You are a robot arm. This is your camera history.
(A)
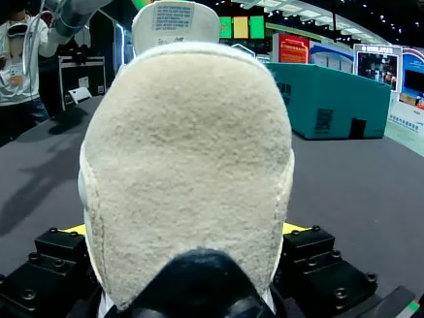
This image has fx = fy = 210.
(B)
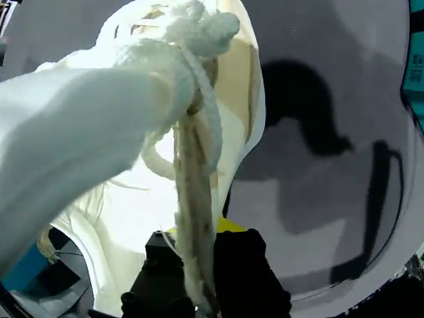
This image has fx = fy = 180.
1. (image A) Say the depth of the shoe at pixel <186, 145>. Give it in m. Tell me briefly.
Approximately 0.05 metres.
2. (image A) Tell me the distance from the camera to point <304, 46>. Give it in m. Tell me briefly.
Around 6.11 metres.
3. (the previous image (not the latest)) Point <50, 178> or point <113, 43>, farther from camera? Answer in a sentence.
The farther one is point <113, 43>.
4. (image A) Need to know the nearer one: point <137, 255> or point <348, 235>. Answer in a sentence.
The nearer one is point <137, 255>.
